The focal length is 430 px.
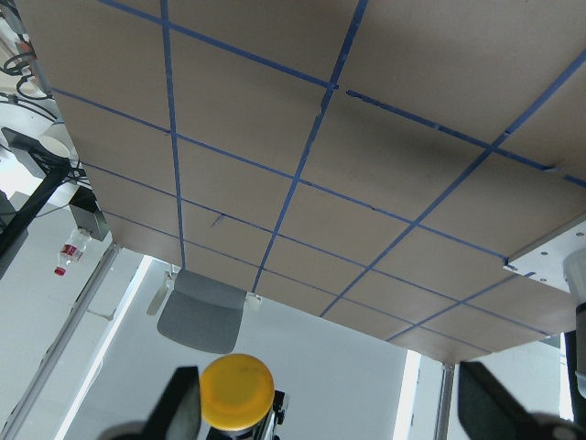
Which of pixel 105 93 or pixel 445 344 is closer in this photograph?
pixel 105 93

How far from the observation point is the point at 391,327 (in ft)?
4.283

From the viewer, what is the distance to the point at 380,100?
0.580 m

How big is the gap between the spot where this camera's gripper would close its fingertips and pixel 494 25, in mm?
443

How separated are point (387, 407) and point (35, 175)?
2.102 m

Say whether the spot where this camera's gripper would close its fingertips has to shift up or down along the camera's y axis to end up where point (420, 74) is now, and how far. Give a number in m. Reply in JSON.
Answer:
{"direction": "up", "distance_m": 0.240}

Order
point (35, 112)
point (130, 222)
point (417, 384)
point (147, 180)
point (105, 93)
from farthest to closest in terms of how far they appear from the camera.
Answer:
point (417, 384) → point (130, 222) → point (35, 112) → point (147, 180) → point (105, 93)

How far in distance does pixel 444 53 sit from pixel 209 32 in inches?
11.80

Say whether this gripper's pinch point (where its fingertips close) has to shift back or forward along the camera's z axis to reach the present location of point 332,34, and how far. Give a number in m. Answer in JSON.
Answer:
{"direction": "forward", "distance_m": 0.354}

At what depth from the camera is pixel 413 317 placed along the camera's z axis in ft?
3.928

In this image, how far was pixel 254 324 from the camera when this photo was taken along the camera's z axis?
2.438m

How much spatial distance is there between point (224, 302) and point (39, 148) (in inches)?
52.67

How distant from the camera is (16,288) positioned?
2.279m

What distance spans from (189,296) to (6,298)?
0.972 m

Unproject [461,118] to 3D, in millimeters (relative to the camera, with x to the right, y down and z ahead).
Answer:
(224, -137, 568)

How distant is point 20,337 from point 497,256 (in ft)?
7.683

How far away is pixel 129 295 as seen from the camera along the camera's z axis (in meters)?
2.378

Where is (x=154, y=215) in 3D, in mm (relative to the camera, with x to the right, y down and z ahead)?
(-361, -14, 1096)

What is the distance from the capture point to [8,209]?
43.74 inches

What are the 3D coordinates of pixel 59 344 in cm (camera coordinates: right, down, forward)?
(-66.5, 34.7, 119.9)

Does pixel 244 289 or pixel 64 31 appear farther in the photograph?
pixel 244 289

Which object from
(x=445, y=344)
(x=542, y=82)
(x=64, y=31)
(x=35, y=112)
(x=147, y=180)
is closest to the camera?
(x=542, y=82)

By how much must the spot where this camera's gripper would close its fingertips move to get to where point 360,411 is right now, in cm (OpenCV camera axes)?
(35.6, 100.0, 221.2)

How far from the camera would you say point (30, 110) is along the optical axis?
100.6 centimetres

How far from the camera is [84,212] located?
1.267m

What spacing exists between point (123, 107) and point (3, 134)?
610 mm

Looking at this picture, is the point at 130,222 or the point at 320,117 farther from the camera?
the point at 130,222
